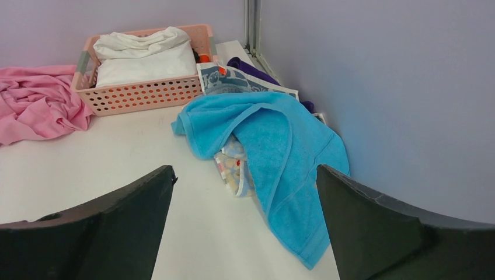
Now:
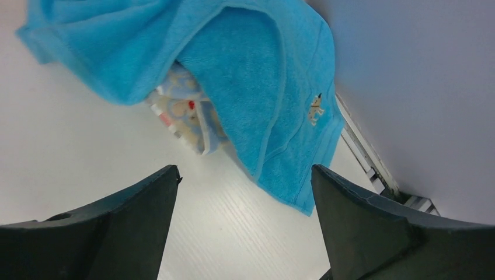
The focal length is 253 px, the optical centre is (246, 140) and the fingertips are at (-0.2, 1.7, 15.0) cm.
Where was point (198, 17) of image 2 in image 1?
[248, 112]
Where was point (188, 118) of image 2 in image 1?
[234, 172]
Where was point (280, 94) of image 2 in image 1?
[286, 154]
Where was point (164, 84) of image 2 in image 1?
[225, 146]
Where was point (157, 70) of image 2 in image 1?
[223, 136]
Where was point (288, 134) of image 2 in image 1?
[294, 186]
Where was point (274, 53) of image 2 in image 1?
[286, 133]
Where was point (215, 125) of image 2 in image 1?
[249, 178]
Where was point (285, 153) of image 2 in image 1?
[292, 203]
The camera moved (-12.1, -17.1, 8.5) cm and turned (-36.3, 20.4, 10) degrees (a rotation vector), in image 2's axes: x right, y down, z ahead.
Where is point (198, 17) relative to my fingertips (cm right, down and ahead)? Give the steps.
In image 1: (248, 112)
Lens distortion: small
Without the rotation = (248, 112) rotated by (36.3, -20.4, -10) degrees = (107, -96)
Disparity in y = -96 - 17 = -113 px
Pixels from centre = -96 - 140 = -236 px
Depth = (focal length * move down - pixels from centre * move ahead) / disparity = (253 * (-17.1) - (-236) * 8.5) / (-113) = (-4326.3 - (-2006)) / (-113) = -2320.3 / (-113) = 20.5 cm
Right of the camera = (x - centre x) * depth / focal length = (198 - 246) * 20.5 / 253 = -3.9 cm
Down from the camera = (y - centre y) * depth / focal length = (17 - 140) * 20.5 / 253 = -10.0 cm
Offset = (right, down, depth) - fingertips = (-3.9, -10.0, 20.5) - (-0.2, 1.7, 15.0) = (-3.7, -11.7, 5.5) cm
Is that point where the fingertips would close? no
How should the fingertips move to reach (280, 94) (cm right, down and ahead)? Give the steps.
In image 1: (286, 154)
Lens distortion: small
Without the rotation = (286, 154) rotated by (36.3, -20.4, -10) degrees = (176, -27)
Disparity in y = -27 - 94 = -121 px
Pixels from centre = -27 - 140 = -167 px
Depth = (focal length * move down - pixels from centre * move ahead) / disparity = (253 * (-17.1) - (-167) * 8.5) / (-121) = (-4326.3 - (-1419.5)) / (-121) = -2906.8 / (-121) = 24.0 cm
Right of the camera = (x - centre x) * depth / focal length = (280 - 246) * 24.0 / 253 = 3.2 cm
Down from the camera = (y - centre y) * depth / focal length = (94 - 140) * 24.0 / 253 = -4.4 cm
Offset = (right, down, depth) - fingertips = (3.2, -4.4, 24.0) - (-0.2, 1.7, 15.0) = (3.4, -6.1, 9.0) cm
Is that point where the fingertips would close? no
